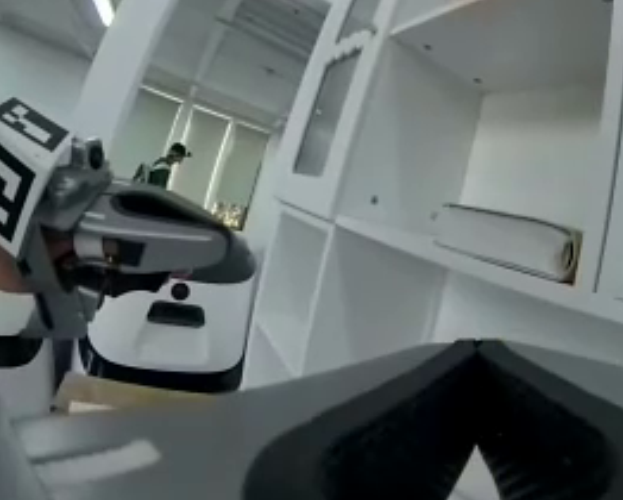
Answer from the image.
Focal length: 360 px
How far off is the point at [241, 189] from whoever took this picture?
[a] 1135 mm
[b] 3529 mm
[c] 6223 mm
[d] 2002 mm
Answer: c
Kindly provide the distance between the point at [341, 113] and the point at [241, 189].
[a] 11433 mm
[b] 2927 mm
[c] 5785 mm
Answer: c
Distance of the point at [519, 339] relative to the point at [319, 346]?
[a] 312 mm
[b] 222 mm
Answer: a
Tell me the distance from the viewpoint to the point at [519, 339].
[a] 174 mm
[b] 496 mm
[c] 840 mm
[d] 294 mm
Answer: b
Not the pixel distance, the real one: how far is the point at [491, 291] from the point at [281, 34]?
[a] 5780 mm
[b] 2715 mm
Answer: b
